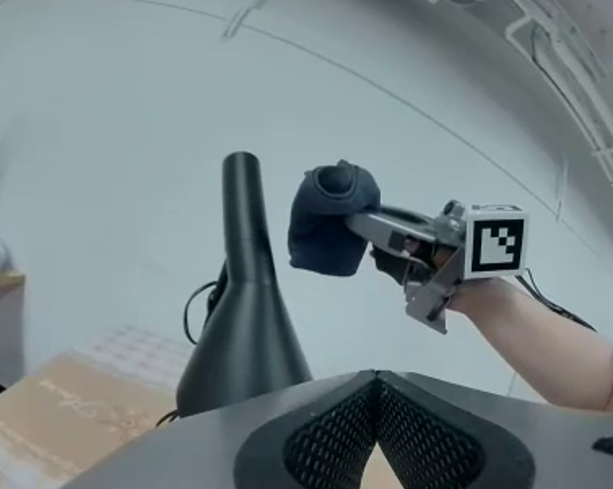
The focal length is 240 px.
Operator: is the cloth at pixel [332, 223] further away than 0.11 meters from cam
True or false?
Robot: true
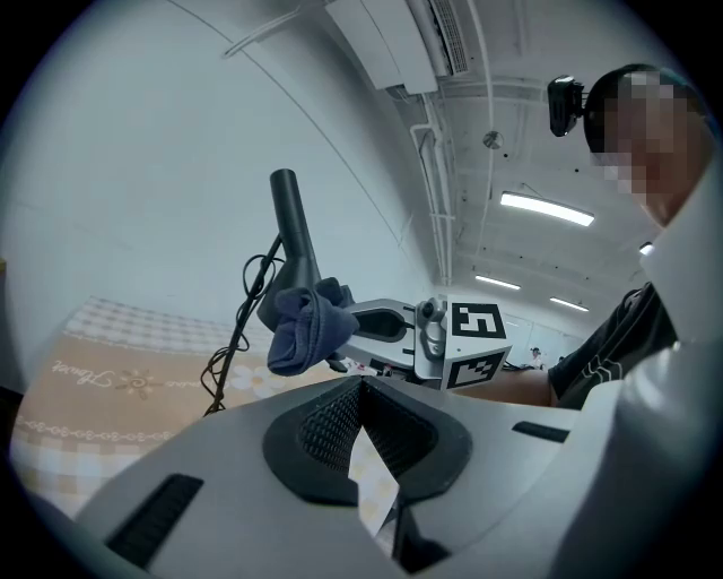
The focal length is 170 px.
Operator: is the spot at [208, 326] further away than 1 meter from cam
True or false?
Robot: false
